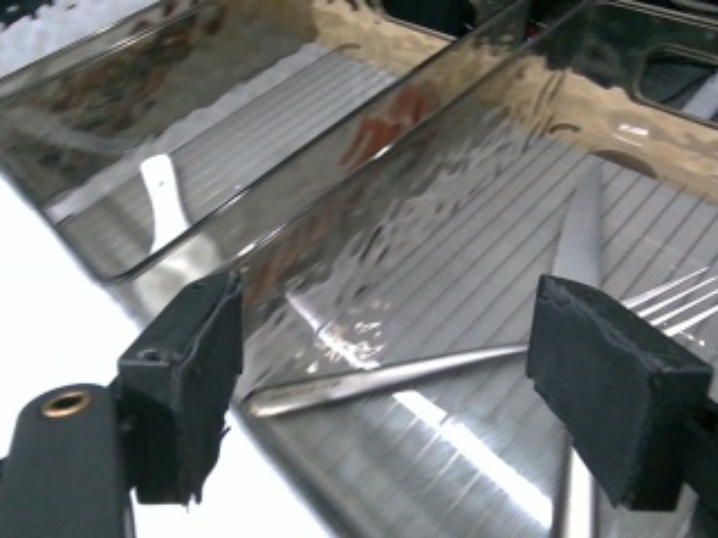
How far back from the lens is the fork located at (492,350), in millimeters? 212 mm.
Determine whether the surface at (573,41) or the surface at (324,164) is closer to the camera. The surface at (324,164).
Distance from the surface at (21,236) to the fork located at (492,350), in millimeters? 277 mm.
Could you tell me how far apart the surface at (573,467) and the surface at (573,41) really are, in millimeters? 211 mm.
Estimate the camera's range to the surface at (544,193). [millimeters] 269 mm.
